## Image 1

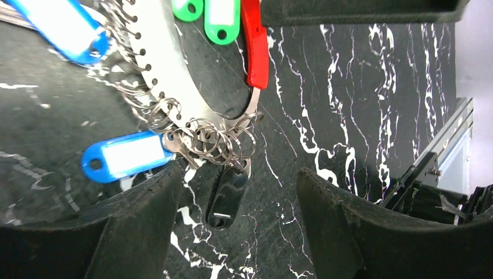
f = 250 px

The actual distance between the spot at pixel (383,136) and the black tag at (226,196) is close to 9.3 inches.
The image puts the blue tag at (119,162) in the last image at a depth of 5.4 inches.
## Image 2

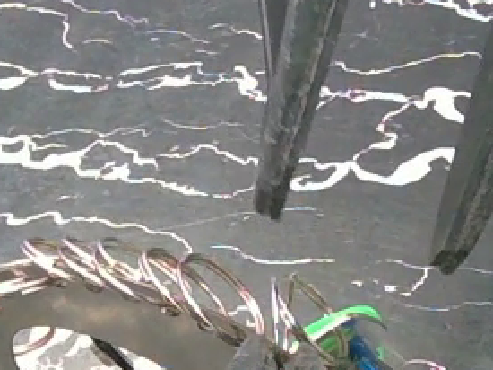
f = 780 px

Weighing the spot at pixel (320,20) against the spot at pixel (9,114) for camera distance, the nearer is the spot at pixel (320,20).
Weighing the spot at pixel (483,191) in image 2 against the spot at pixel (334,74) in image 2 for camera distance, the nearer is the spot at pixel (483,191) in image 2.
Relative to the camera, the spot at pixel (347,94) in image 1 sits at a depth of 10.1 inches.
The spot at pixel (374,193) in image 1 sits 12.5 inches from the camera.
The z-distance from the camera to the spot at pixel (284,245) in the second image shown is 13.1 inches.
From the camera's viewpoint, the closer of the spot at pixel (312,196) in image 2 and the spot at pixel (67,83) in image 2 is the spot at pixel (312,196) in image 2.
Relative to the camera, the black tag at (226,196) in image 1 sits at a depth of 7.0 inches.
